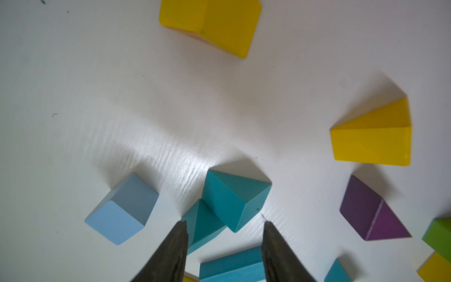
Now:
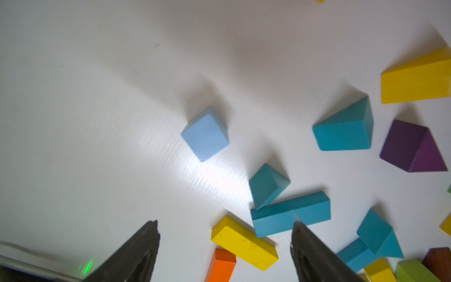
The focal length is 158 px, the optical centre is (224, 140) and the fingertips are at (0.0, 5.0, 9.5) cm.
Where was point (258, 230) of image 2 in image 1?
out of view
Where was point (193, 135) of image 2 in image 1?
[100, 221]
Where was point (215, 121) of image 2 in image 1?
[120, 206]
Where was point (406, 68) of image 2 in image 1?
[354, 129]
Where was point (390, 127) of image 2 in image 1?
[348, 182]
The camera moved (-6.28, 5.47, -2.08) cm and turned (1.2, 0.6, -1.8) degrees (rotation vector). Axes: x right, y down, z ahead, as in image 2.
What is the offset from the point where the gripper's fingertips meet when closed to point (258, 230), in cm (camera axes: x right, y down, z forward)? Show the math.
Match in image 1: out of view, so can't triangulate
Depth by eye: about 18.4 cm
Right of the camera: about 4.0 cm
Down from the camera: about 9.8 cm
From the fingertips = (right, down, depth) - fingertips = (4.0, 9.8, 18.4) - (0.0, 5.0, 9.5) = (4.0, 4.8, 8.9) cm
Is that point where the fingertips would close? no
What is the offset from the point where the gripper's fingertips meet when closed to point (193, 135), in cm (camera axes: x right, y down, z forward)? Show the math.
Match in image 1: (100, 221)
Lens distortion: small
Corrected for the turn = (100, 221) rotated by (-1.2, -0.6, 1.8) degrees = (93, 222)
Parallax in x = 93 - 193 = -100 px
Pixels from centre = 93 - 224 = -131 px
Depth = (focal length * move right - pixels from centre * move ahead) / parallax = (158 * (-6.28) - (-131) * (-2.08)) / (-100) = (-992.24 - 272.48) / (-100) = -1264.72 / (-100) = 12.6 cm
Right of the camera = (x - centre x) * depth / focal length = (193 - 224) * 12.6 / 158 = -2.5 cm
Down from the camera = (y - centre y) * depth / focal length = (135 - 140) * 12.6 / 158 = -0.4 cm
From the fingertips = (right, down, depth) - fingertips = (-2.5, -0.4, 12.6) - (0.0, 5.0, 9.5) = (-2.5, -5.4, 3.1) cm
Is that point where the fingertips would close? no
